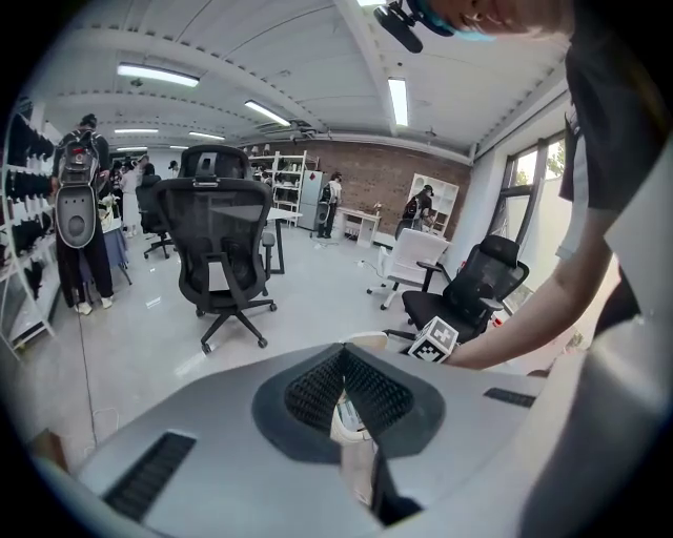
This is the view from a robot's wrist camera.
- Does the spot at pixel (324, 260) or the spot at pixel (258, 325) sit farther from the camera?
a) the spot at pixel (258, 325) b) the spot at pixel (324, 260)
- b
- What's the straight distance from the spot at pixel (324, 260) over to the spot at pixel (271, 326)?
a) 0.43 m b) 0.81 m c) 1.55 m d) 0.22 m
- c
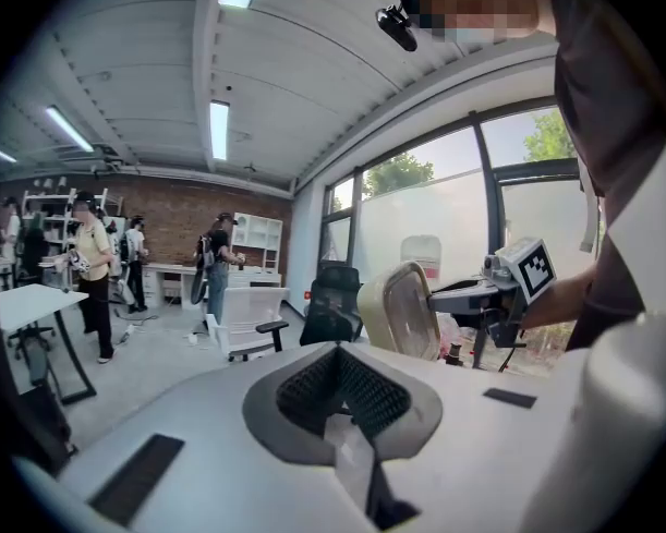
- Does the spot at pixel (262, 316) or the spot at pixel (298, 247) sit farther from the camera?
a) the spot at pixel (262, 316) b) the spot at pixel (298, 247)
- b
- What's the straight distance from the spot at pixel (298, 247) over to the spot at pixel (327, 273)?
a) 2.34 m b) 5.24 m c) 1.57 m d) 3.50 m
- a
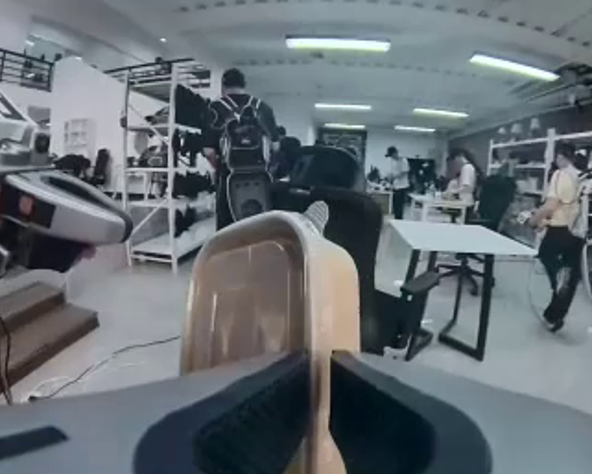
- Does the spot at pixel (174, 126) or the spot at pixel (115, 124) sit farther from the camera?
a) the spot at pixel (115, 124) b) the spot at pixel (174, 126)
- a
- What's the straight distance from the spot at pixel (224, 281) over to the spot at pixel (115, 124)?
a) 3.14 m b) 4.90 m c) 7.63 m
- c
